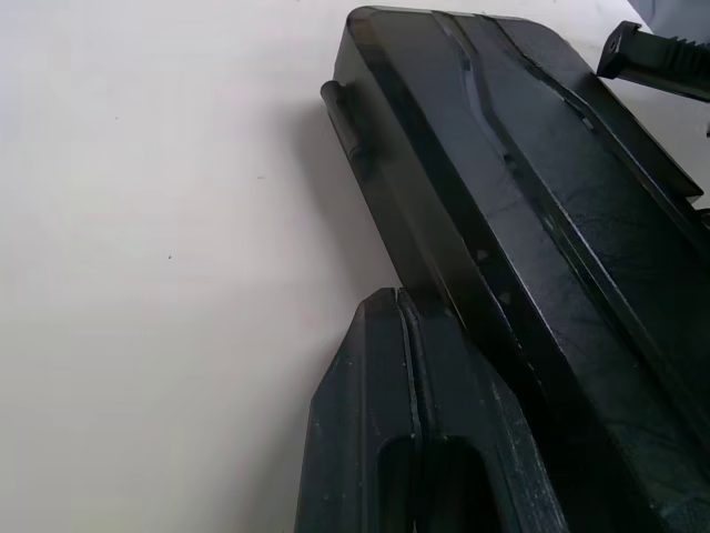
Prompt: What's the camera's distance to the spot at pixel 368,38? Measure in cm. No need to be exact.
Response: 11 cm

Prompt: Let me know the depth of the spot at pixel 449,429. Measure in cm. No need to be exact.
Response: 6 cm

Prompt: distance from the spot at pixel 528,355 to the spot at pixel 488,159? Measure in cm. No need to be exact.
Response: 4 cm

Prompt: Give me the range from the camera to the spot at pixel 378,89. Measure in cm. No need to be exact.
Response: 11 cm

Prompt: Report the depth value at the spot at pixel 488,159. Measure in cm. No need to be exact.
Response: 9 cm

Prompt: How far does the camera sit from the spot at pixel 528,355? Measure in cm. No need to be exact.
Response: 7 cm

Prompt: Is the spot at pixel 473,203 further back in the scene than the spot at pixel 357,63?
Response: no

